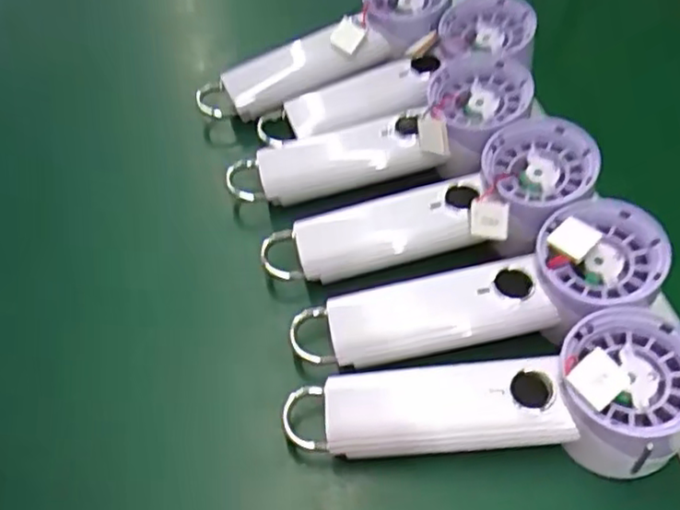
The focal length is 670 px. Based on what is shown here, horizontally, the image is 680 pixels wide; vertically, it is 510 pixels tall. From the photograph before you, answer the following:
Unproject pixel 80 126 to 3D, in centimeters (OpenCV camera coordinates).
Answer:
(-55.1, -27.3, 141.8)

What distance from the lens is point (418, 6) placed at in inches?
18.10

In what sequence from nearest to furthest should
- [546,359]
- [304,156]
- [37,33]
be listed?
1. [546,359]
2. [304,156]
3. [37,33]

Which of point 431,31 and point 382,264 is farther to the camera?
point 431,31

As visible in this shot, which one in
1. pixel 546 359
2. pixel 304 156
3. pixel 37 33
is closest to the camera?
pixel 546 359

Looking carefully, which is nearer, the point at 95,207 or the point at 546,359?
the point at 546,359

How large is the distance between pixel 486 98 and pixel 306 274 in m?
0.15

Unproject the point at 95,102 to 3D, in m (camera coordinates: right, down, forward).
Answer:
(-0.481, -0.300, 1.311)

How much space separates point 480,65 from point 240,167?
6.55 inches

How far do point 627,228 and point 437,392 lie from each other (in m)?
0.13

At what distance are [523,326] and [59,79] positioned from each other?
52.50 inches

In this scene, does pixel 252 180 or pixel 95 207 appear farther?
pixel 95 207

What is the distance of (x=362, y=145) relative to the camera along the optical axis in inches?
16.73

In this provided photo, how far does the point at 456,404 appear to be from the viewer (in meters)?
0.32

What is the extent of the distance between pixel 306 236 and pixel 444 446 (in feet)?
0.49

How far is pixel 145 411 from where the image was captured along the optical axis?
46.12 inches

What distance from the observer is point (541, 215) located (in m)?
0.36

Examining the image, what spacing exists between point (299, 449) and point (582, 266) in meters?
0.17

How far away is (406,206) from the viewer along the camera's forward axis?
0.39m

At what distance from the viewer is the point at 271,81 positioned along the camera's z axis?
45.3cm

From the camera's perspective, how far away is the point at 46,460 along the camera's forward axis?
3.696ft

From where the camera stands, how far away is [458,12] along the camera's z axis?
0.45m

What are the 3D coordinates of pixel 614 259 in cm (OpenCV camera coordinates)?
(14.1, 0.2, 34.3)
